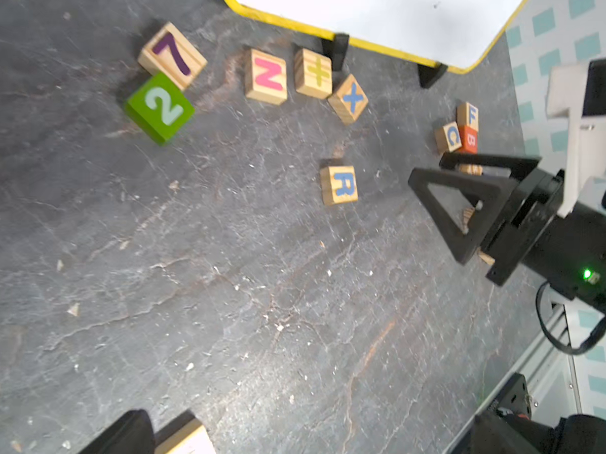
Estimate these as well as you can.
> Please report the distance between the lens and the point at <365, 388>. Answer in inches. Round it.
About 12 in.
> What's the z-distance of the point at <456, 253> from the camera, in inches? Round it.
Close to 10 in.
> Compare the point at <344, 212> with the point at <204, 254>: which one is closer to the camera?
The point at <204, 254> is closest.
